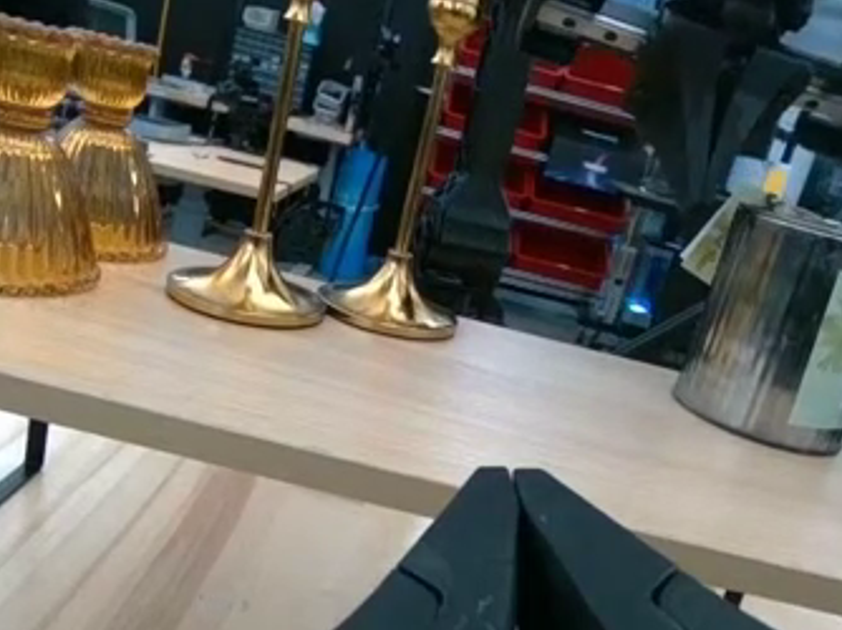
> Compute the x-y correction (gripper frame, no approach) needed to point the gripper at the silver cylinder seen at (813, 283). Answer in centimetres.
Right 13.7 centimetres, down 2.2 centimetres.
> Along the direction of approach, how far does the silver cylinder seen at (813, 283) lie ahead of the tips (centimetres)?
22.0 centimetres.
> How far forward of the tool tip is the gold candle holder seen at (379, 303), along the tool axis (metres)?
0.259 metres.
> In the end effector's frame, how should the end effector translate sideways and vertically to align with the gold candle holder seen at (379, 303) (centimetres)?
Left 3.9 centimetres, down 4.2 centimetres.
